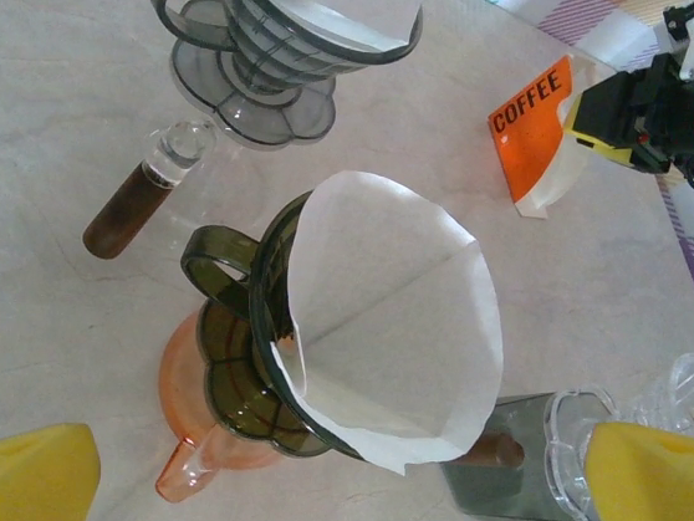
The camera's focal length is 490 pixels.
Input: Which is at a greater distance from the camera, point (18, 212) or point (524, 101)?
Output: Point (524, 101).
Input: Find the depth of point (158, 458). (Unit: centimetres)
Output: Approximately 27.0 centimetres.
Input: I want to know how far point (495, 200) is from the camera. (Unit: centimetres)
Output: Approximately 52.7 centimetres.
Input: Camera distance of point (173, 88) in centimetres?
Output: Approximately 36.8 centimetres.
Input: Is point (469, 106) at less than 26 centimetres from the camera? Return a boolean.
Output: False
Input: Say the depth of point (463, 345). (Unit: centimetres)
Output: Approximately 19.2 centimetres.
